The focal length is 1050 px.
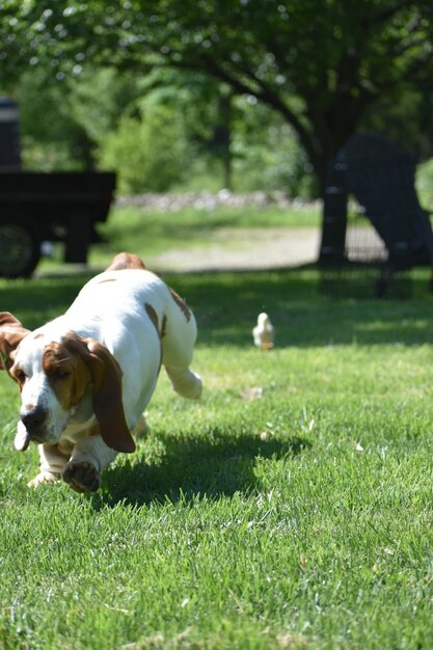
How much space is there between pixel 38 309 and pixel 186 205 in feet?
75.3

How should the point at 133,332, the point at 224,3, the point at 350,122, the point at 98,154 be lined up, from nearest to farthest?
1. the point at 133,332
2. the point at 224,3
3. the point at 350,122
4. the point at 98,154

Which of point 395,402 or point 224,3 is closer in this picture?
point 395,402

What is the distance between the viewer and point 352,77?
59.6ft

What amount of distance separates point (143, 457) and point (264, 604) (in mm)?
2058

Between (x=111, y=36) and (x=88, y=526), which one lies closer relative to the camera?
(x=88, y=526)

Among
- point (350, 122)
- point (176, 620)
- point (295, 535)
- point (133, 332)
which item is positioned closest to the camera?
point (176, 620)

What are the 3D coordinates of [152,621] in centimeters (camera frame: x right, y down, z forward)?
(-18, 84, 298)

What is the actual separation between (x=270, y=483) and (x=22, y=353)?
113cm

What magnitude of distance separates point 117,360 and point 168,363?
105cm

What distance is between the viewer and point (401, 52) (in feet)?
60.7

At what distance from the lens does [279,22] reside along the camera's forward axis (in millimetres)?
15492

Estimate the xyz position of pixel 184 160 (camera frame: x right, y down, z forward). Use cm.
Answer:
(-141, -720, 4603)

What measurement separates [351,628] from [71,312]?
2364 millimetres

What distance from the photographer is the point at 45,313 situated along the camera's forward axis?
39.4 ft

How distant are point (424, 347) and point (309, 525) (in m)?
4.73

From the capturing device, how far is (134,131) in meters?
40.5

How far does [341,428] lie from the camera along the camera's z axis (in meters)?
5.32

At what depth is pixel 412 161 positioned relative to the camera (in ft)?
41.1

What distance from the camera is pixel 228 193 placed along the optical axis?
3778cm

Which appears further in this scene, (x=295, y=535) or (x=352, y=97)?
(x=352, y=97)

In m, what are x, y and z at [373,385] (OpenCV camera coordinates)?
(0.99, 0.38, 6.64)

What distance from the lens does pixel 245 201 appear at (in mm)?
34875
